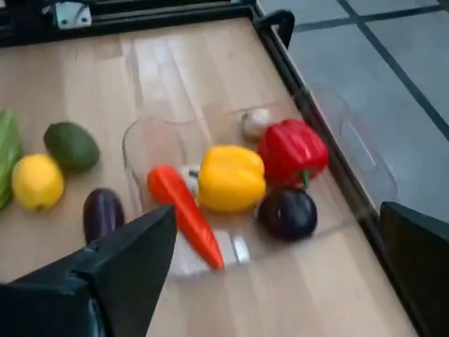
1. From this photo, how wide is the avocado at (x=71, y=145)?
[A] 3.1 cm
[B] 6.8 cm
[B]
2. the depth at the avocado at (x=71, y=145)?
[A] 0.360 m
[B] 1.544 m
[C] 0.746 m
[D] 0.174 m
[A]
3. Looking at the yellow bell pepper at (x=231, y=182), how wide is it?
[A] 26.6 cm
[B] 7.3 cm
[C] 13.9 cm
[B]
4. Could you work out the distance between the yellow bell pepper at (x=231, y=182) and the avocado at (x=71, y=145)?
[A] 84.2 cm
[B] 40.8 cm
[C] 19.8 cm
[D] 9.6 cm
[C]
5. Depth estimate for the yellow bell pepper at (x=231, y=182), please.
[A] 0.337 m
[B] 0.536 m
[A]
